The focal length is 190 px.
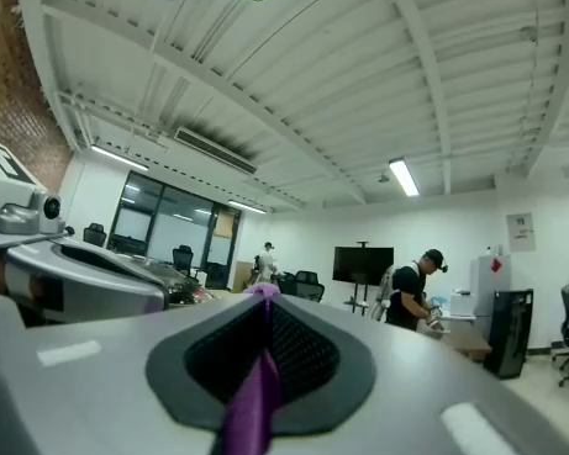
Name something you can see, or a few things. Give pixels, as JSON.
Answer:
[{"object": "purple fabric", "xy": [248, 413]}]

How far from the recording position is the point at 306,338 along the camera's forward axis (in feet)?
0.261

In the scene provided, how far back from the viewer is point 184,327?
0.222 feet

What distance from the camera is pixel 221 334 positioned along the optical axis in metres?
0.075

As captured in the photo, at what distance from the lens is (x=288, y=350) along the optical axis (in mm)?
94

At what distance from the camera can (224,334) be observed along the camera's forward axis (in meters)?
0.077

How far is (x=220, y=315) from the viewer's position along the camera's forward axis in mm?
85

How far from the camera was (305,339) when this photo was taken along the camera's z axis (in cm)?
8.0

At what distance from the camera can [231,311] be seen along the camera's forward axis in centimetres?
9.1

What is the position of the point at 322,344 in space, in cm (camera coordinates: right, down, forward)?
(1.5, 4.7, 7.0)
